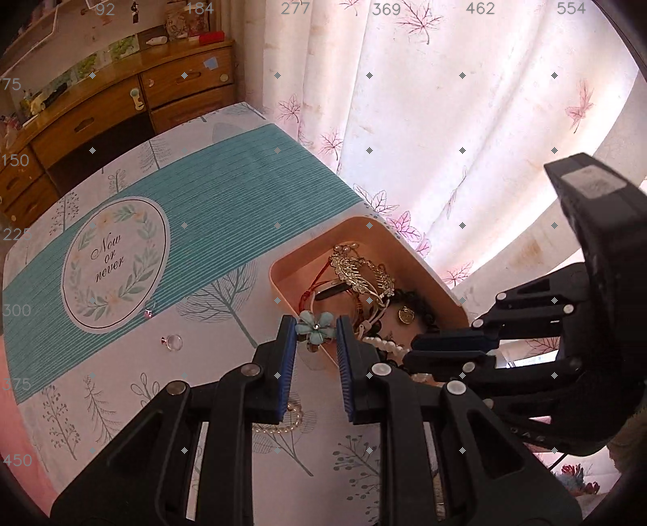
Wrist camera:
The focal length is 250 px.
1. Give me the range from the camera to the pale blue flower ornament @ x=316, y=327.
0.127 meters
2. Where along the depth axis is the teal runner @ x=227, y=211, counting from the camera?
0.295 meters
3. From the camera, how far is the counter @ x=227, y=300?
0.240 meters
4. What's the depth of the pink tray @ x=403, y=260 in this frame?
0.250 meters
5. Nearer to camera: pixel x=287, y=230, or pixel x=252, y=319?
pixel x=252, y=319
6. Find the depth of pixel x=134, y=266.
0.242 meters
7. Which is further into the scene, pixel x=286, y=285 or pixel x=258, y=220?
pixel x=258, y=220
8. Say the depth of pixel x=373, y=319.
0.216 meters
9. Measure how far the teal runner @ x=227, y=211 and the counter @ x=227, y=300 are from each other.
0.117 meters
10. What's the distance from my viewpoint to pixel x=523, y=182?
0.199 meters
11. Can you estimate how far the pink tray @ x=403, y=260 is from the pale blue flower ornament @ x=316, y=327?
0.157 meters
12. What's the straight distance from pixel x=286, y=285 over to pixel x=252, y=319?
0.050 meters
